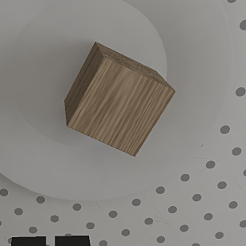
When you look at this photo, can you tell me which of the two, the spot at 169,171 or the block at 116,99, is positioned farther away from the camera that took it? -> spot at 169,171
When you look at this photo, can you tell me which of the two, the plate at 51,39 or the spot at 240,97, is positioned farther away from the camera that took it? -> spot at 240,97
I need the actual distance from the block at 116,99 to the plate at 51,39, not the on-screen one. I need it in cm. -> 8.3
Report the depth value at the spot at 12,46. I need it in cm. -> 32.1
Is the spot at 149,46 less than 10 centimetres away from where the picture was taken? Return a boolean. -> False
